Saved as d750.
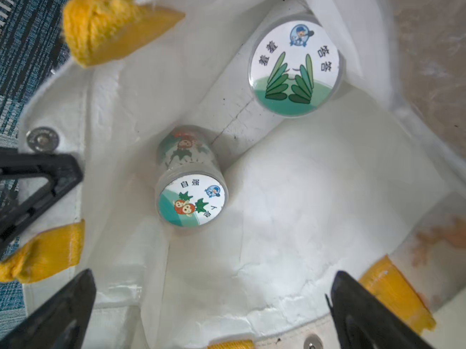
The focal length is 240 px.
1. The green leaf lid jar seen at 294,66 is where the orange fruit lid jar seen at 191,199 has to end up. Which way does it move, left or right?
right
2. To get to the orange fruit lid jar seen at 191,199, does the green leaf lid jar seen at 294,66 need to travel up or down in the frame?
down
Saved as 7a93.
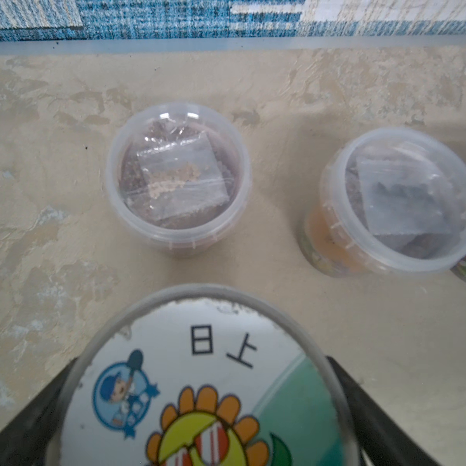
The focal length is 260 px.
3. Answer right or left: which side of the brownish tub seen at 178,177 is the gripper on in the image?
right
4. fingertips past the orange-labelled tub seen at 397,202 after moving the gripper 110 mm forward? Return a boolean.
true
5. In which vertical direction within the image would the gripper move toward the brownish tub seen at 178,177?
up
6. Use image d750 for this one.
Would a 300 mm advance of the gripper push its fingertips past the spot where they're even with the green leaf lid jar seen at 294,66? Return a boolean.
true
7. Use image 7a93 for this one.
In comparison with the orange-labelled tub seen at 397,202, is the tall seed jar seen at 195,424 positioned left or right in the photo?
left
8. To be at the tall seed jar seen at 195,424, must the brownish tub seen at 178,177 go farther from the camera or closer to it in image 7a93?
closer
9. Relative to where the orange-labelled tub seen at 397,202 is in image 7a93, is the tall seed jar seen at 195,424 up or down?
down
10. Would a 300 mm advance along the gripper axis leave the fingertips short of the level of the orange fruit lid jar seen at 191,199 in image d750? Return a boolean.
false
